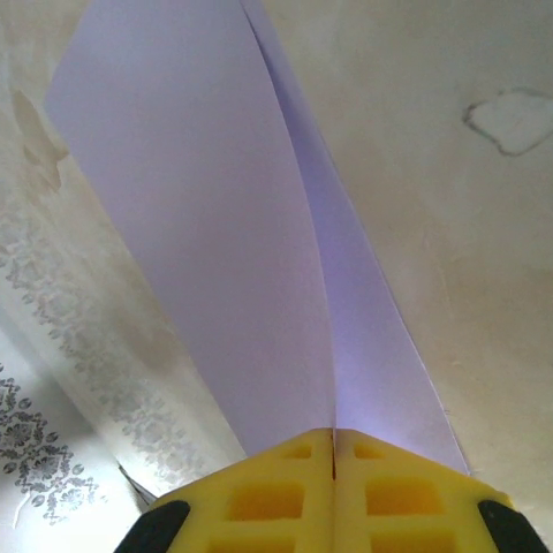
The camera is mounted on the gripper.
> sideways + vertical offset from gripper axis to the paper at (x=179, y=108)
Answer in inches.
1.2 inches to the left, then 2.5 inches up.
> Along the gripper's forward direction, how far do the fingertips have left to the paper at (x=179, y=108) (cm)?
2.6 centimeters.
